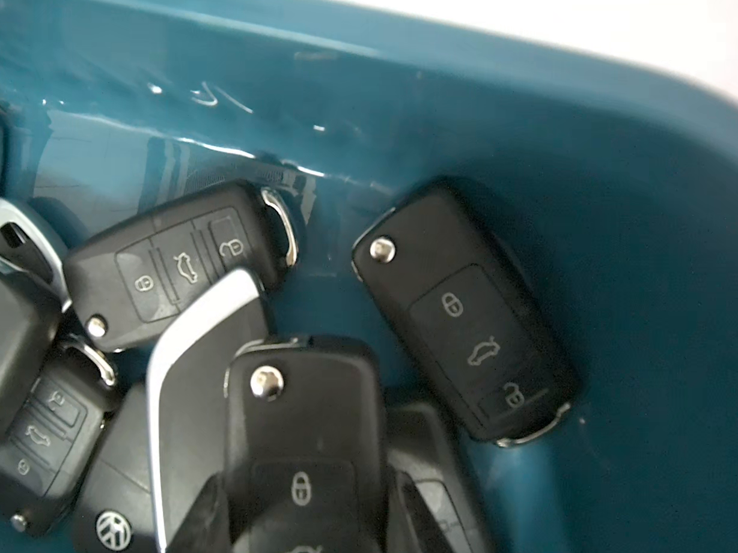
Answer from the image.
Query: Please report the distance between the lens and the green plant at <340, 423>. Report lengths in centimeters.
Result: Can't see any green plant
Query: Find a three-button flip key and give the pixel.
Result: <304, 407>
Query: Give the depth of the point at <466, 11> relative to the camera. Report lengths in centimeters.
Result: 11.4 centimetres
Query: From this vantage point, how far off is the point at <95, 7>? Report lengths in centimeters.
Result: 6.3 centimetres
